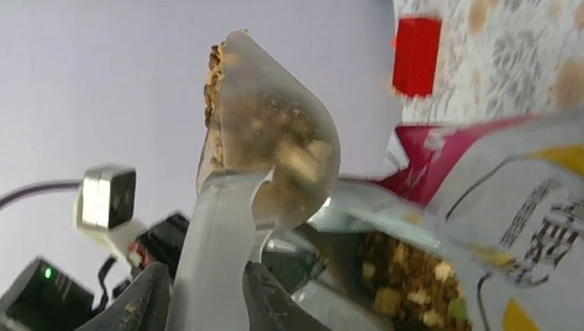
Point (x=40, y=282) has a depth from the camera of 36.1cm.
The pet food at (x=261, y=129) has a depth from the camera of 17.8cm.
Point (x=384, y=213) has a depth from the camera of 26.7cm.
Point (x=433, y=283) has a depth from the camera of 38.4cm.
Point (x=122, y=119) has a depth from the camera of 89.0cm.
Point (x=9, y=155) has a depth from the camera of 85.1cm.
